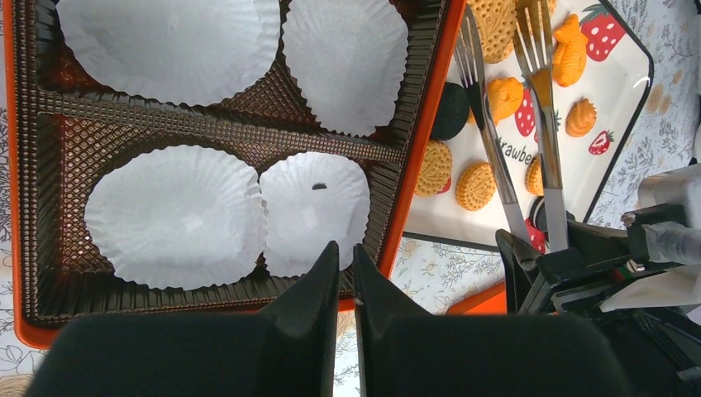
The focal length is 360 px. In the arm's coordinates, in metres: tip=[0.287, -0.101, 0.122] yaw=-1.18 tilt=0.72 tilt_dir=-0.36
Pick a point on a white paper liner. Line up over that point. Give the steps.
White paper liner: pixel (176, 214)
Spot straight below the gripper: (266, 181)
Gap right in the picture ≈ -0.055 m
Gap up in the picture ≈ -0.014 m
Picture right, in the arm's axes = (cos(yaw), sin(yaw)) = (cos(-1.18), sin(-1.18)) = (0.381, -0.925)
Picture up, in the arm's axes = (-sin(yaw), cos(yaw)) = (0.925, 0.381)
Move = gap right × picture right + gap up × picture up = -0.055 × (0.381, -0.925) + (-0.014) × (0.925, 0.381) = (-0.034, 0.046) m
Target = tip + move = (0.287, -0.101) + (-0.034, 0.046) = (0.253, -0.055) m
Length of the move = √((-0.034)² + 0.046²) = 0.057 m
Lined up to begin with (within 0.02 m)? 0.057 ≥ 0.02, so no
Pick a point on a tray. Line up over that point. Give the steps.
Tray: pixel (614, 84)
Spot straight below the gripper: (266, 181)
Gap right in the picture ≈ 0.418 m
Gap up in the picture ≈ 0.053 m
Picture right, in the arm's axes = (cos(yaw), sin(yaw)) = (cos(-1.18), sin(-1.18)) = (0.381, -0.925)
Picture up, in the arm's axes = (-sin(yaw), cos(yaw)) = (0.925, 0.381)
Move = gap right × picture right + gap up × picture up = 0.418 × (0.381, -0.925) + 0.053 × (0.925, 0.381) = (0.208, -0.366) m
Target = tip + move = (0.287, -0.101) + (0.208, -0.366) = (0.495, -0.467) m
Length of the move = √(0.208² + (-0.366)²) = 0.421 m
Lined up to begin with (within 0.02 m)? 0.421 ≥ 0.02, so no
